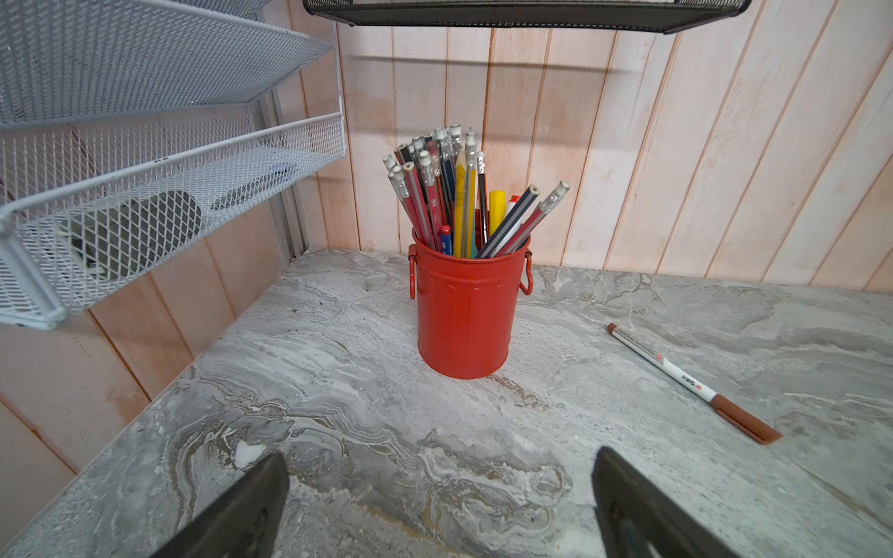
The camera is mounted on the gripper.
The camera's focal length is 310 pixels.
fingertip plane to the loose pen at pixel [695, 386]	14 centimetres.
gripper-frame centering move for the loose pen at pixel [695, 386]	Right by 22 centimetres / down by 10 centimetres.
